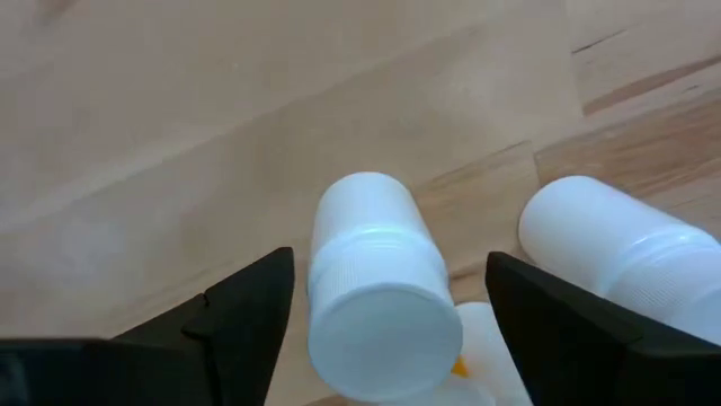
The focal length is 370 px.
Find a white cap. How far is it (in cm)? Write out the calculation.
Pixel: (386, 333)
Endpoints: (308, 288), (446, 286)
Span in the image = sqrt((446 - 308)^2 + (288 - 286)^2) = 138 px
True span: about 3.3 cm
Distance = focal length * true span / span in the image = 370 * 3.3 / 138 = 8.8 cm
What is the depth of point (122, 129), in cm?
13.0
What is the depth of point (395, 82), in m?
0.129
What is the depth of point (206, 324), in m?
0.062
